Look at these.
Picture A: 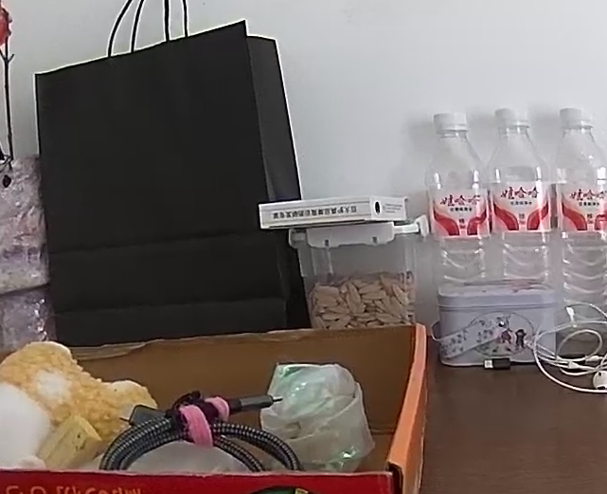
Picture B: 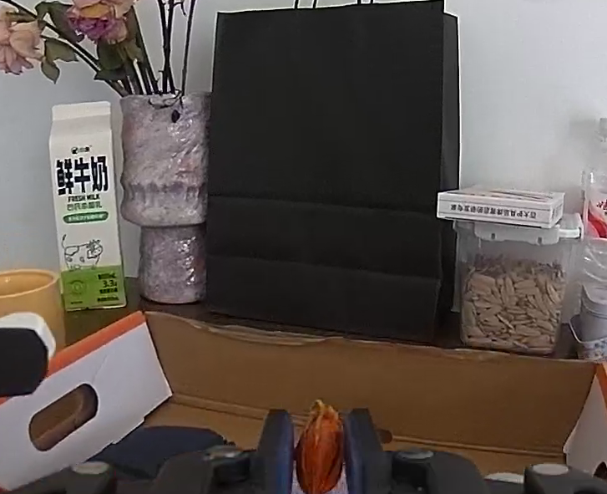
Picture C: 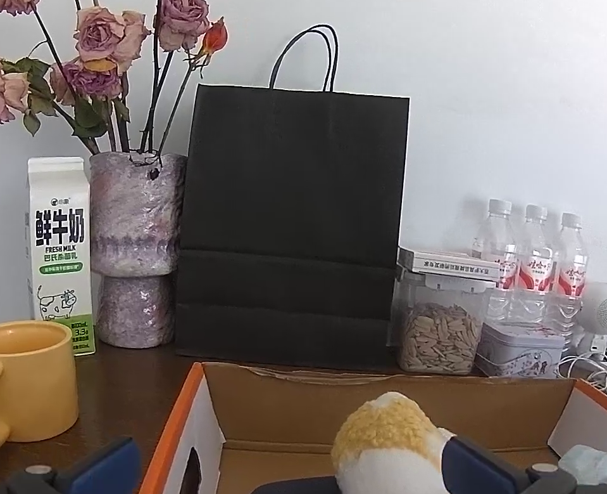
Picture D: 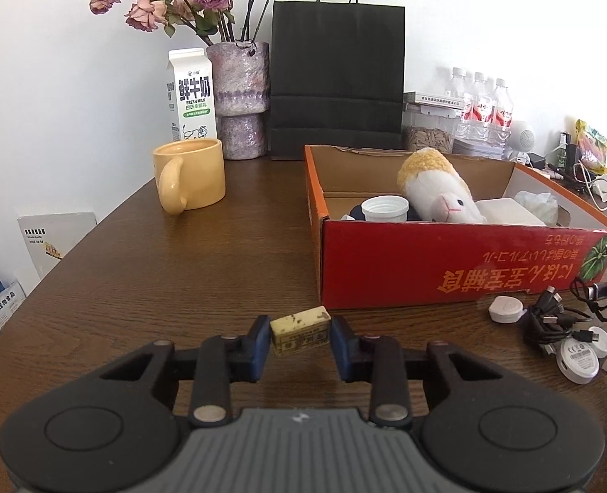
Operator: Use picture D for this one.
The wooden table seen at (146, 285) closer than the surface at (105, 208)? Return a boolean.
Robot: true
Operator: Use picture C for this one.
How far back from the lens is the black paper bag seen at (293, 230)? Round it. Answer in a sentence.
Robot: It's 0.55 meters away.
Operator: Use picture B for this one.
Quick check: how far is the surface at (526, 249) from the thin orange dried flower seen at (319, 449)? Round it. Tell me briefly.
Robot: About 0.47 meters apart.
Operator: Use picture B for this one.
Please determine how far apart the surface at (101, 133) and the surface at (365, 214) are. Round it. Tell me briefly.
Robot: Estimated: 0.31 meters.
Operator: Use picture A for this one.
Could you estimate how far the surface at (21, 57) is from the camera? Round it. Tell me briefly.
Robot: 0.82 meters or so.
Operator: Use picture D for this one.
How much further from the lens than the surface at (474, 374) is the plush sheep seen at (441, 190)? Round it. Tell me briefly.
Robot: Approximately 0.16 meters.
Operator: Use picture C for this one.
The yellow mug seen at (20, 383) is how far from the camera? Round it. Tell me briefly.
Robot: 0.30 meters or so.
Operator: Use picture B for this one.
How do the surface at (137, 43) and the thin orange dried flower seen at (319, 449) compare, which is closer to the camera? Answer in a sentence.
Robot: The thin orange dried flower seen at (319, 449) is closest.
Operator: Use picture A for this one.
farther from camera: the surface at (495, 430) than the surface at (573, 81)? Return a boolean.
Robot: false
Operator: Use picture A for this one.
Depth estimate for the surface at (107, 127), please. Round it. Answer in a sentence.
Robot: I'd say 0.70 meters.
